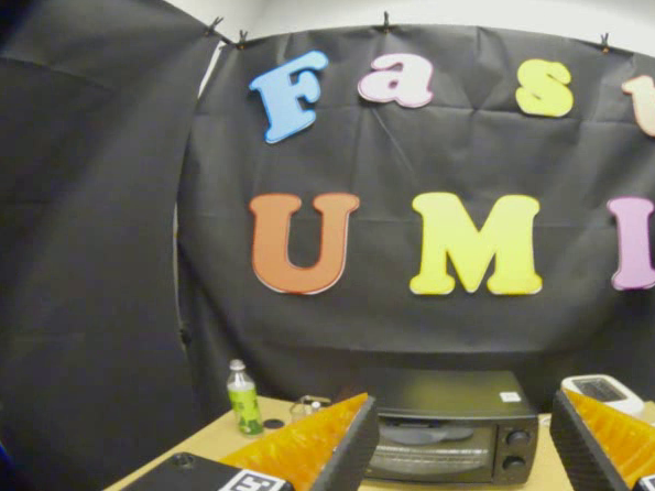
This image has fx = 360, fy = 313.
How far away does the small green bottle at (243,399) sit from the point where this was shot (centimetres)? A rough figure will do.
69
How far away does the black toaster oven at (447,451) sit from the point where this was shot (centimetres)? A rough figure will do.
45
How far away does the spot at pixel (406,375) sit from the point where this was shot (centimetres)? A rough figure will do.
65
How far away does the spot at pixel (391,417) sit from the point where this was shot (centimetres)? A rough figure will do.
47
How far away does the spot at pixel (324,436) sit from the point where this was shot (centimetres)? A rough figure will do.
11
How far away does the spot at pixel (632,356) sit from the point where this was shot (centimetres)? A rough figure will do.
70
